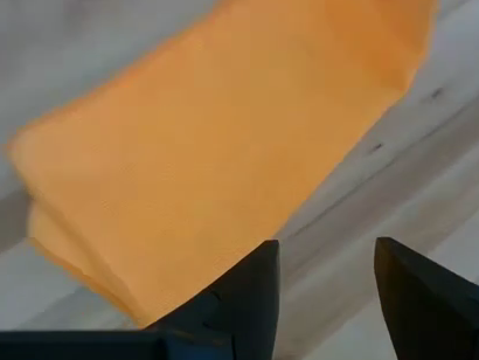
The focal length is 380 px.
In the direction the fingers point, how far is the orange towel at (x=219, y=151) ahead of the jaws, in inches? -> approx. 6.7 in
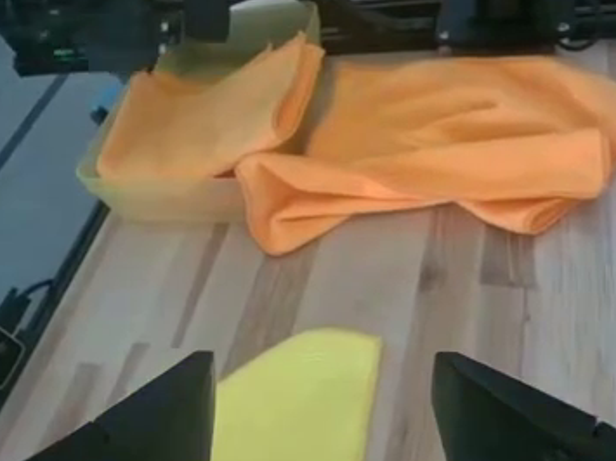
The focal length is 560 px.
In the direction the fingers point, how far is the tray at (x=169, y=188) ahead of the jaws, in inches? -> approx. 15.6 in
